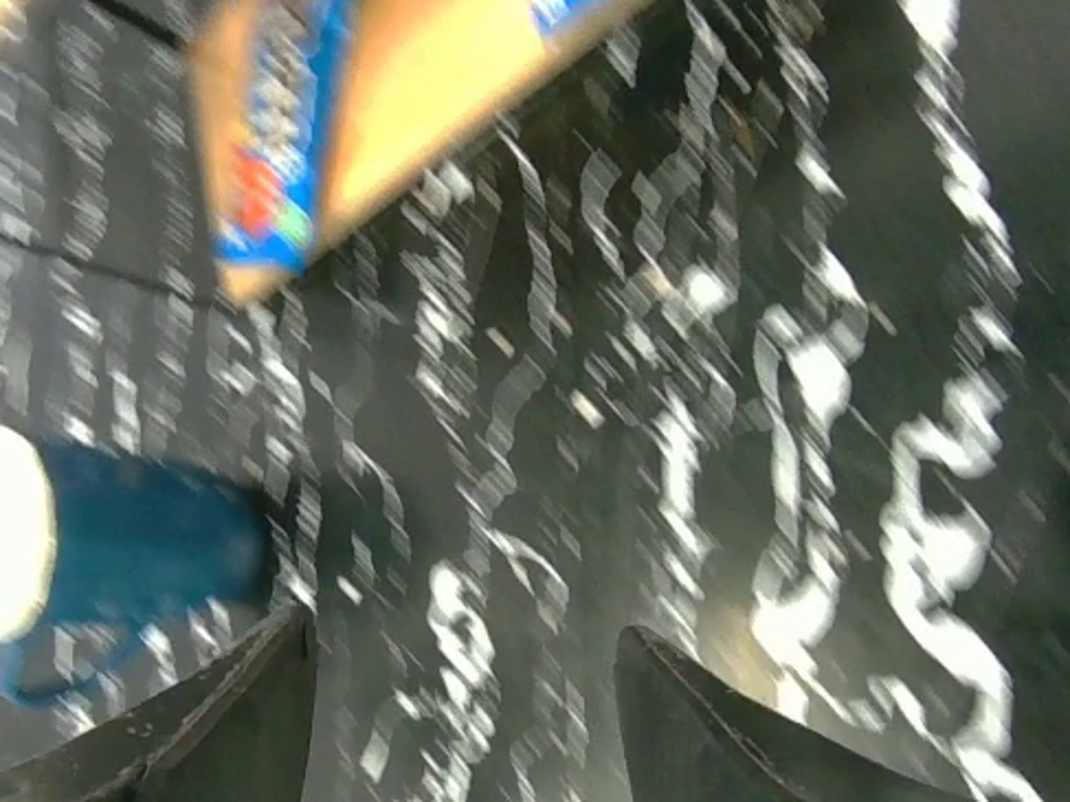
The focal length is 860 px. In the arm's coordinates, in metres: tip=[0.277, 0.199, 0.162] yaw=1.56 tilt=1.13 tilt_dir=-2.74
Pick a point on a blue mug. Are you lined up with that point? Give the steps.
Blue mug: pixel (69, 532)
Spot straight below the gripper: (777, 632)
Gap right in the image ≈ -0.225 m
Gap up in the image ≈ 0.039 m
Image right, in the arm's axes = (cos(yaw), sin(yaw)) = (cos(1.56), sin(1.56)) = (0.011, 1.000)
Image up, in the arm's axes = (-sin(yaw), cos(yaw)) = (-1.000, 0.011)
Move = gap right × image right + gap up × image up = -0.225 × (0.011, 1.000) + 0.039 × (-1.000, 0.011) = (-0.041, -0.225) m
New position = tip + move = (0.277, 0.199) + (-0.041, -0.225) = (0.236, -0.026) m
Distance to move = √((-0.041)² + (-0.225)²) = 0.229 m
Lined up (within 0.02 m)? 0.229 ≥ 0.02, so no
